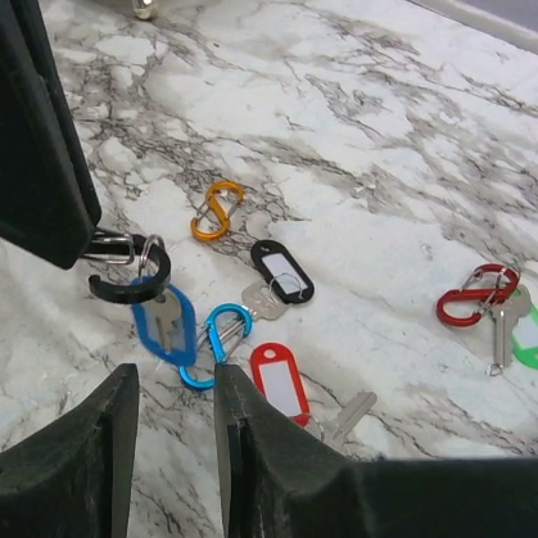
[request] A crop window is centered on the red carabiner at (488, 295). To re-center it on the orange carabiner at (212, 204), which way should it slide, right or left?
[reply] Left.
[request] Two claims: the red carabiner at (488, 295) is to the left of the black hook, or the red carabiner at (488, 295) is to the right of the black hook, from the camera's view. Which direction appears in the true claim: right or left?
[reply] Right.
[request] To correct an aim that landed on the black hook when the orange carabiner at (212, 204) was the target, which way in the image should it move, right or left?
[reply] Right.
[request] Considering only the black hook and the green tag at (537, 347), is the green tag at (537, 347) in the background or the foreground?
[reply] The background.
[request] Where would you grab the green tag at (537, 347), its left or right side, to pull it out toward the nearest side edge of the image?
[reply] Right.
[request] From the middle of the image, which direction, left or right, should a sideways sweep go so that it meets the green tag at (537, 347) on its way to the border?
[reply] Right.
